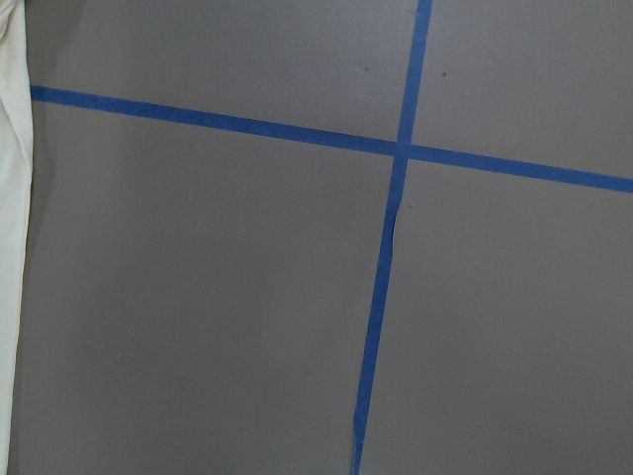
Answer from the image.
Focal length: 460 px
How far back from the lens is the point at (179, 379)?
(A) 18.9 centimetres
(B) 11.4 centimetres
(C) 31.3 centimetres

(C) 31.3 centimetres

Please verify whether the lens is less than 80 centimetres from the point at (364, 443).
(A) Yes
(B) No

(A) Yes

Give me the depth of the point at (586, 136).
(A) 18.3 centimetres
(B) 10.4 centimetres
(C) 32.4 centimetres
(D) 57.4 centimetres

(C) 32.4 centimetres

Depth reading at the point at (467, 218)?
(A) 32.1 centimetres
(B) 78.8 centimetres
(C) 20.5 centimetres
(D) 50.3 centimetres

(A) 32.1 centimetres

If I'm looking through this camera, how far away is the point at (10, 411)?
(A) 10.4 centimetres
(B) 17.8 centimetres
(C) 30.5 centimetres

(C) 30.5 centimetres

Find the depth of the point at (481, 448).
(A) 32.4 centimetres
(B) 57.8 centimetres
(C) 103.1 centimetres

(A) 32.4 centimetres

